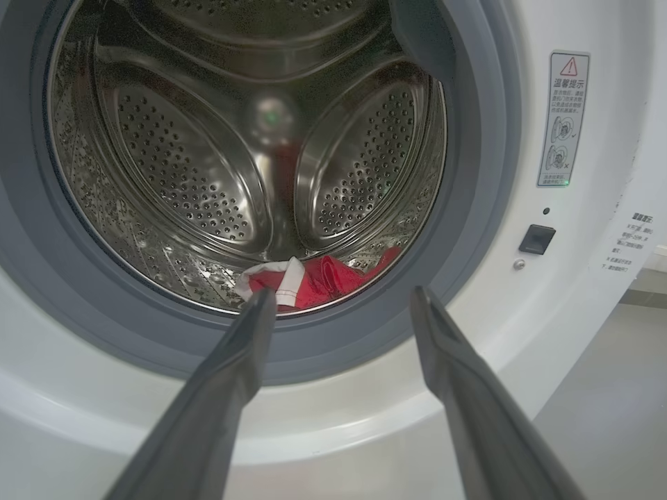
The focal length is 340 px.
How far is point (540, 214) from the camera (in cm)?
24.0
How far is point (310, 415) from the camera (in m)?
0.308
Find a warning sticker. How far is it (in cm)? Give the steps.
Position in the image: (568, 64)
Opposite edges: (557, 185), (571, 53)
Apparent span = √((571 - 557)² + (185 - 53)²) = 133 px
True span ≈ 8.0 cm
Depth = focal length · true span / apparent span = 340 · 8.0 / 133 = 20.5 cm
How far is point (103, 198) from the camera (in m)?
0.457
